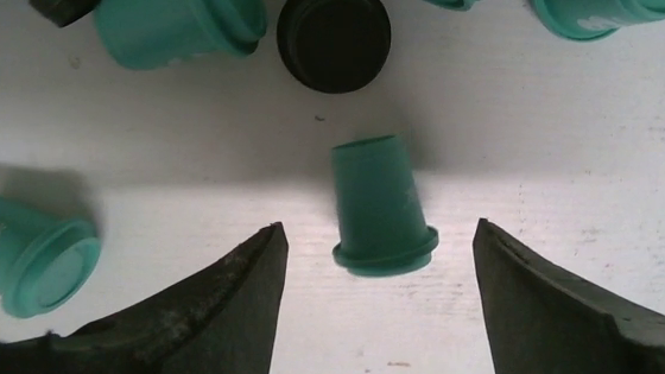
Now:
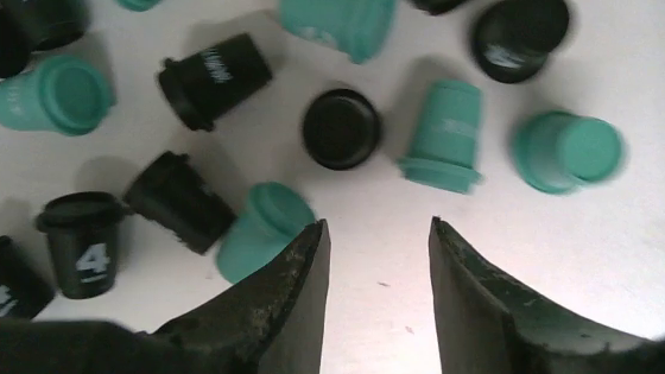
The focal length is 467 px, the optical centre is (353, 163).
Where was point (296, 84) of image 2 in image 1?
out of view
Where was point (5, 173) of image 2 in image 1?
out of view
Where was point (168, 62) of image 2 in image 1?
out of view
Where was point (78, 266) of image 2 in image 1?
out of view
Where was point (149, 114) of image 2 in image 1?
out of view
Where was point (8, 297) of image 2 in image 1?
out of view
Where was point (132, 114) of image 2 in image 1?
out of view
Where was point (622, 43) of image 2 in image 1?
out of view
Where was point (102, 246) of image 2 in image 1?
out of view
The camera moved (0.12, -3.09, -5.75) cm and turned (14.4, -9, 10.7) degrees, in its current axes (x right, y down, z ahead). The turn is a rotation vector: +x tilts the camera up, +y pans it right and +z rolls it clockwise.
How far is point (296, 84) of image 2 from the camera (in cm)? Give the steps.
Same point in image 1: out of view, so can't triangulate
Depth by eye ≈ 21.7 cm
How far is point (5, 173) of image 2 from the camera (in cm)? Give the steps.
Same point in image 1: out of view, so can't triangulate
Depth by eye ≈ 23.5 cm
